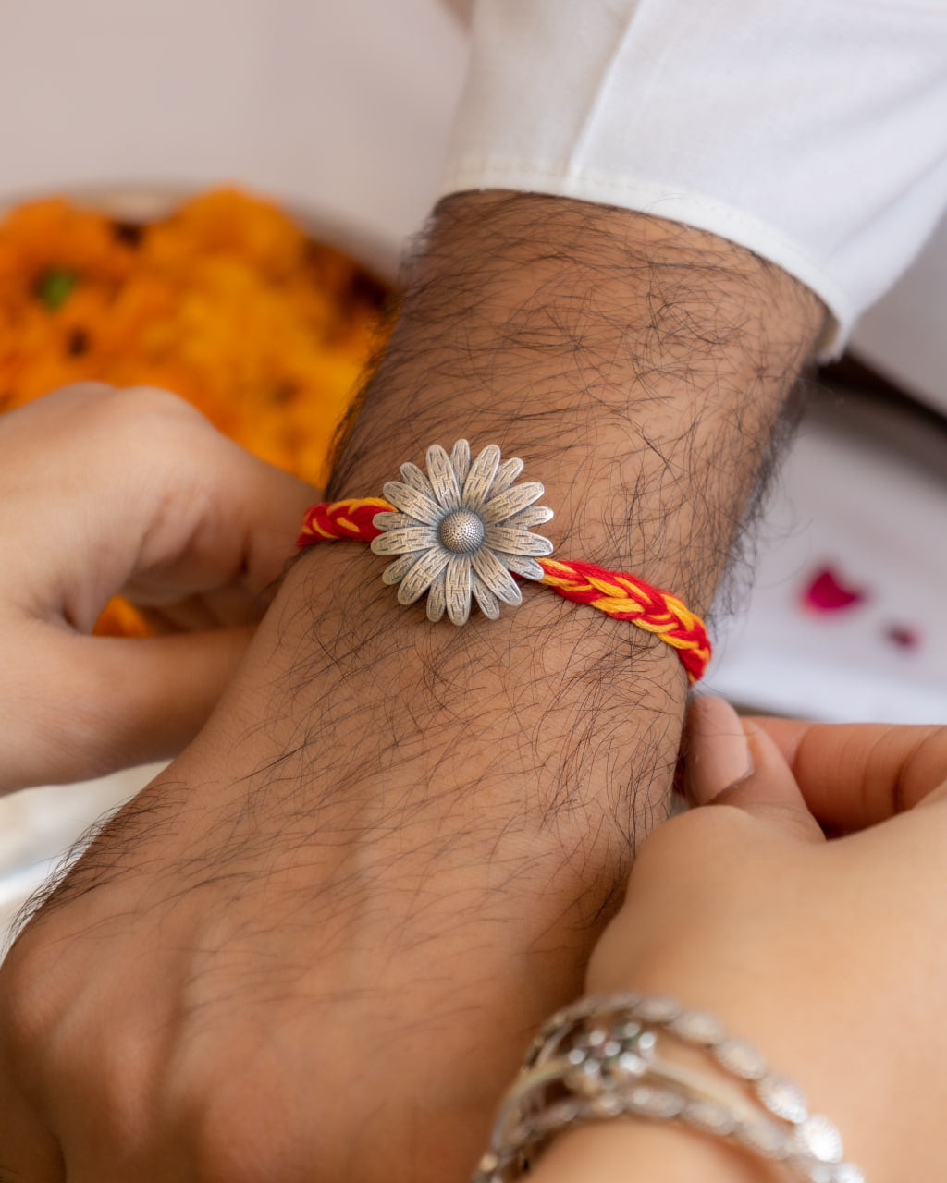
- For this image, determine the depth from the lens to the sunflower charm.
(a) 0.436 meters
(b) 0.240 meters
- b
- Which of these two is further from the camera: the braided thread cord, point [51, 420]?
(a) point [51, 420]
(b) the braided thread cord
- a
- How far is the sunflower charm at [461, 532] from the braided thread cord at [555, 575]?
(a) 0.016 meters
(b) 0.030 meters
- a
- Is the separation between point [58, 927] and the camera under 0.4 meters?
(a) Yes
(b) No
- a
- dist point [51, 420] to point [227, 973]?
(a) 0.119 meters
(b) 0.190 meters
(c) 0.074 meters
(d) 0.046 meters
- a
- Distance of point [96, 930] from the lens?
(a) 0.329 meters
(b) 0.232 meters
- b
